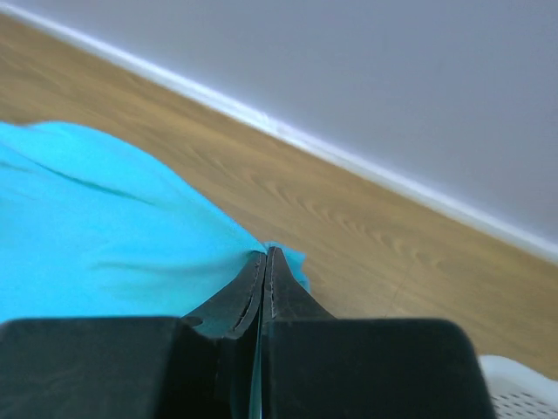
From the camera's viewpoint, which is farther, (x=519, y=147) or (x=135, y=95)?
(x=135, y=95)

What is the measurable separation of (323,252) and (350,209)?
60mm

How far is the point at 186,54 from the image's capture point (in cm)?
46.1

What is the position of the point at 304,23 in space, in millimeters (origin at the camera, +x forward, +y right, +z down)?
(309, 22, -171)

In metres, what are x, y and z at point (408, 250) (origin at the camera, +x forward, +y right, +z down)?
(0.371, 0.138, 0.041)

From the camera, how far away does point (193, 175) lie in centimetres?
42.7

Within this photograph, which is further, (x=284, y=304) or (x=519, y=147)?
(x=519, y=147)

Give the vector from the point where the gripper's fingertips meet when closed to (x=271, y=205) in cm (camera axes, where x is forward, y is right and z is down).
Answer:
(25.5, -0.5, -2.7)

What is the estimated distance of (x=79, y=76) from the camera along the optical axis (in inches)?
19.83

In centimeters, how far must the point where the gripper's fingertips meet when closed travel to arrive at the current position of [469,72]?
22.7

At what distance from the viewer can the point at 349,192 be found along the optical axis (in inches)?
15.78

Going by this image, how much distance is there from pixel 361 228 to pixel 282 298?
1.010ft

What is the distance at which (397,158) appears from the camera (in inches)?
15.91

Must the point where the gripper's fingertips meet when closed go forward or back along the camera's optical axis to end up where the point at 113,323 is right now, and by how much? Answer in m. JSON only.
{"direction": "back", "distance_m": 0.115}

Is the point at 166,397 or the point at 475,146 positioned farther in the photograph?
the point at 475,146

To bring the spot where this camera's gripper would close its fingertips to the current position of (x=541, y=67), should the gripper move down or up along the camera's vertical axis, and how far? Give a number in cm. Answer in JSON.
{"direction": "up", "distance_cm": 11.7}

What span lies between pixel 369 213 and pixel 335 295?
0.10 m

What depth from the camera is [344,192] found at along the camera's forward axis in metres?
0.40

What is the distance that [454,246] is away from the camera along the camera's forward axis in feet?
1.21

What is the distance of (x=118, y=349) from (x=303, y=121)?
430 mm

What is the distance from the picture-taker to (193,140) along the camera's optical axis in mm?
446

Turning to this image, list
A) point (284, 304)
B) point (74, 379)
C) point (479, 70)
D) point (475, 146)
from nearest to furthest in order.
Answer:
point (74, 379)
point (284, 304)
point (479, 70)
point (475, 146)

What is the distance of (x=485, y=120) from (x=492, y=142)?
0.03 m

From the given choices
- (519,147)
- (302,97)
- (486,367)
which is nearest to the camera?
(486,367)

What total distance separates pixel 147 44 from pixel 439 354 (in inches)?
22.17

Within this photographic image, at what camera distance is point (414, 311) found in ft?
1.15

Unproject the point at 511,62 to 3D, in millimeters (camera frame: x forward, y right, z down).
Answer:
(239, 162, -105)
